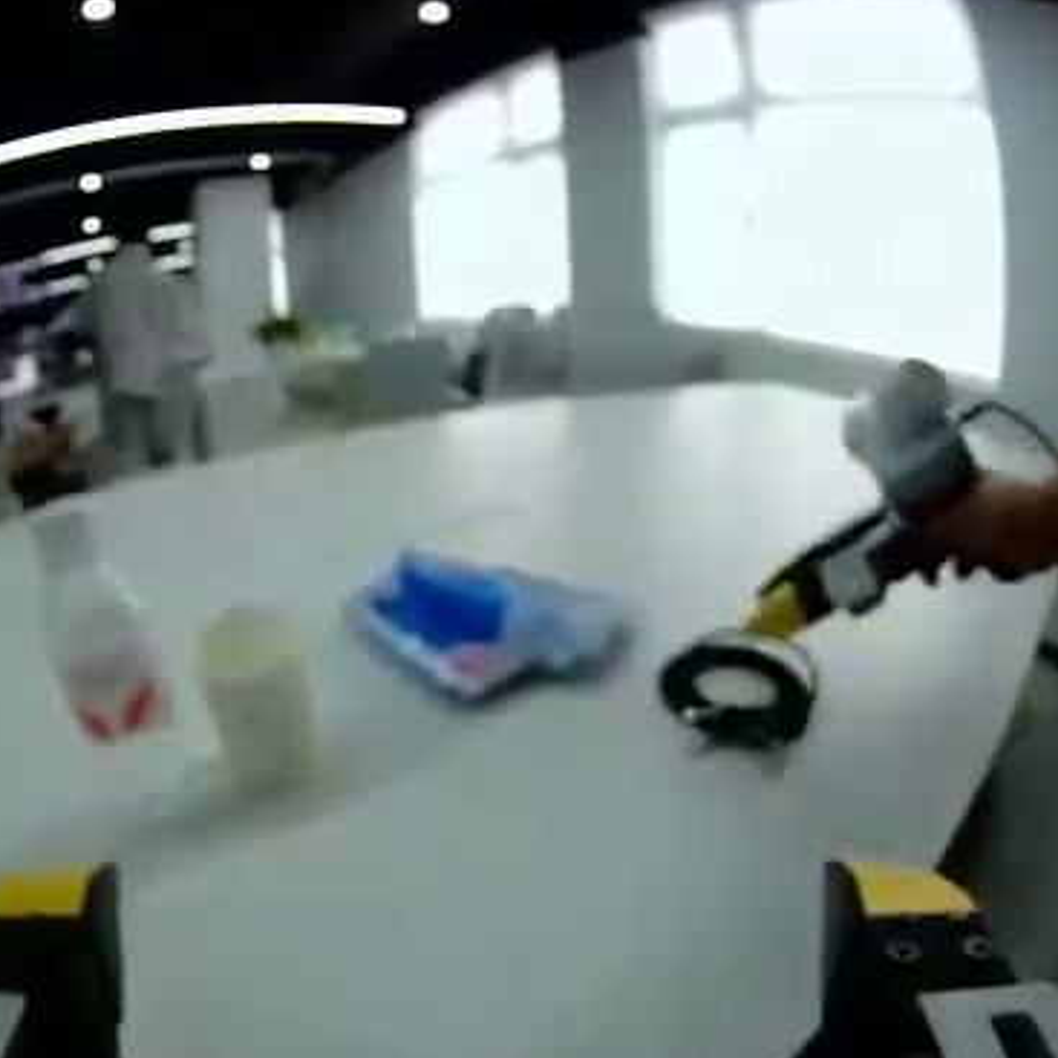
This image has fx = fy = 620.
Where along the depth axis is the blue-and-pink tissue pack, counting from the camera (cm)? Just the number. 42.7
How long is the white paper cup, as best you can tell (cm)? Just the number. 10.3
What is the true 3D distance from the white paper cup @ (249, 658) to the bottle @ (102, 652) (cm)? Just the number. 7.9
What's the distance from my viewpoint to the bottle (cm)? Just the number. 25.0
